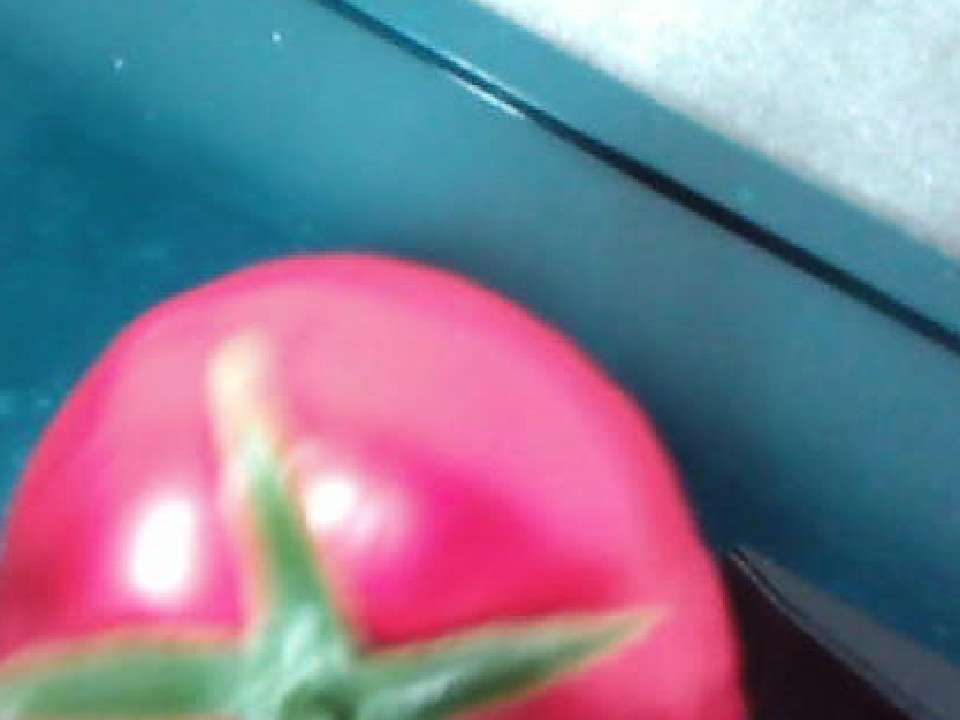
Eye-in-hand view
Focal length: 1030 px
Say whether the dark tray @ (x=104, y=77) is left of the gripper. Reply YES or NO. YES
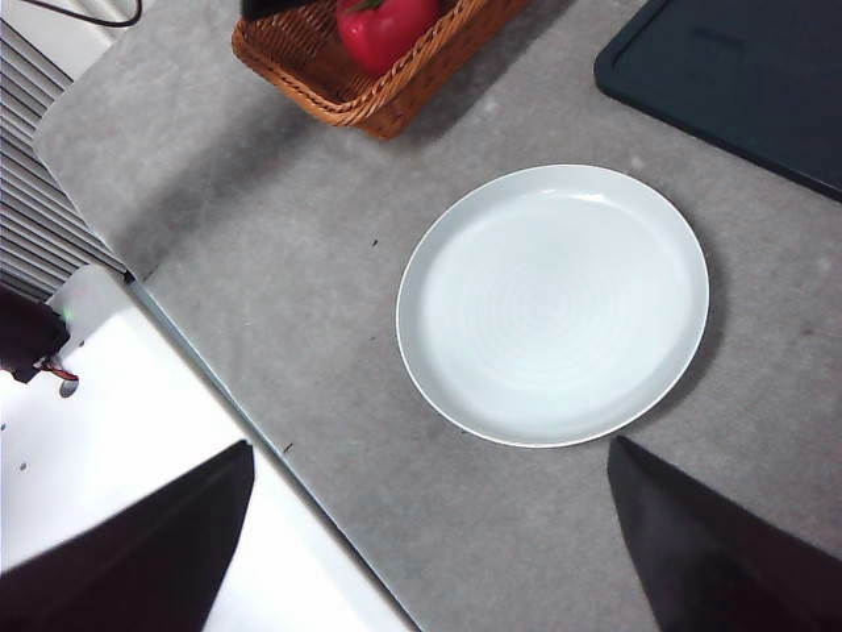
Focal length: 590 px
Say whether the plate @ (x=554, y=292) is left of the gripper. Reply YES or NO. NO
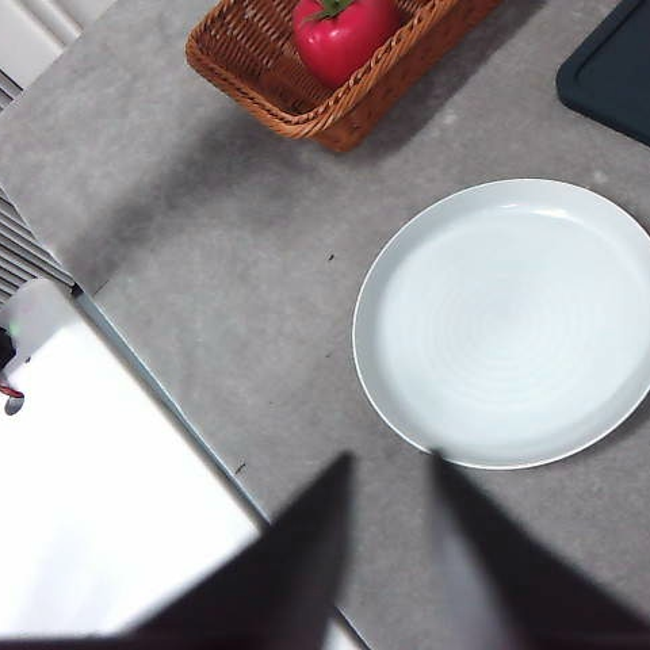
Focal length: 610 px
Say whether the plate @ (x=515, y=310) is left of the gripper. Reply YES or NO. NO
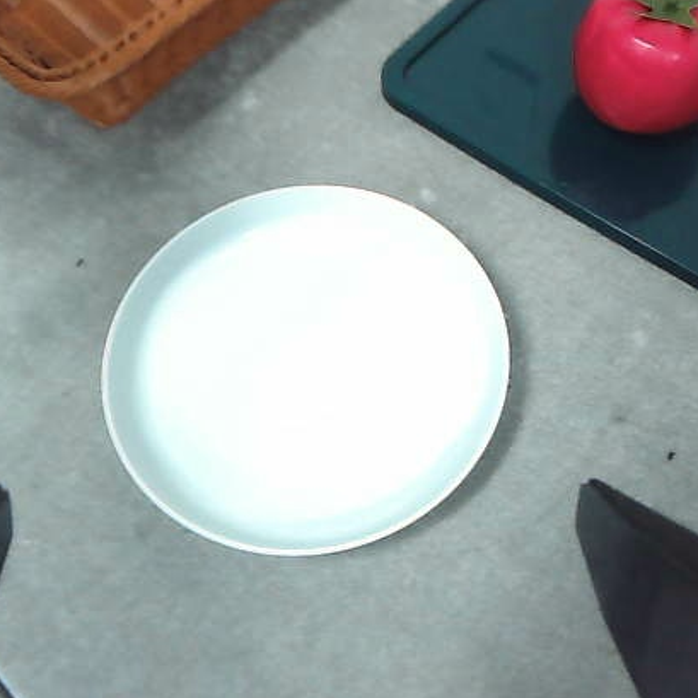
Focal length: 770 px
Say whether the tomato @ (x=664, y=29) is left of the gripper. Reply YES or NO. NO
